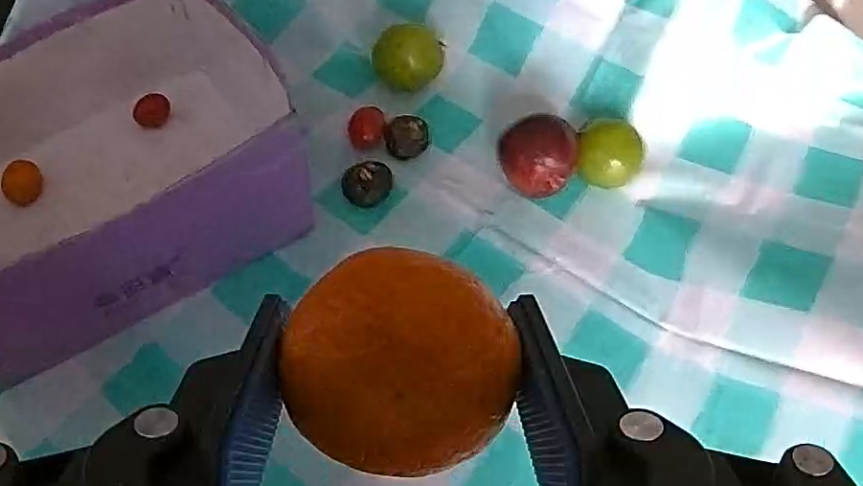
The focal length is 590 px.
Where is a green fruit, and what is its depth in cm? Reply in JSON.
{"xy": [408, 56], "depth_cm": 53.2}
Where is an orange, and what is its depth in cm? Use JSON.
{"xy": [401, 360], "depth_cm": 9.0}
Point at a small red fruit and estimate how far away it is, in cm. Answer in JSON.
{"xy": [365, 127], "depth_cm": 49.9}
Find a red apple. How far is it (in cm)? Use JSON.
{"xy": [537, 154], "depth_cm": 45.0}
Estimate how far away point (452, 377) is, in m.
0.089
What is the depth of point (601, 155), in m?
0.459
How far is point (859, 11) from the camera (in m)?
0.538
